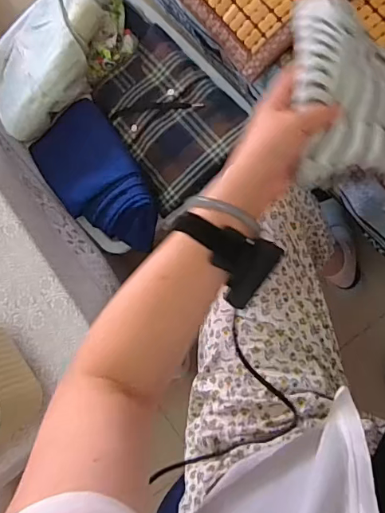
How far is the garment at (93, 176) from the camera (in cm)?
78.5
